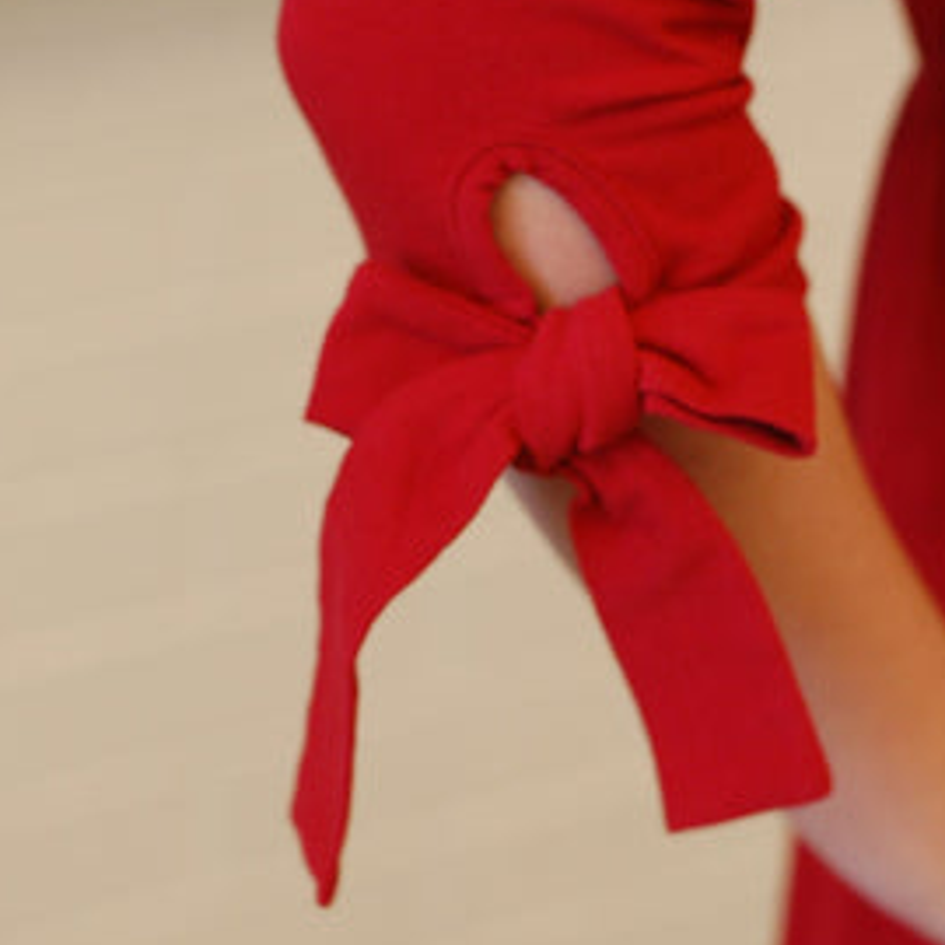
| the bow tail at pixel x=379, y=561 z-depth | 77.3 centimeters |
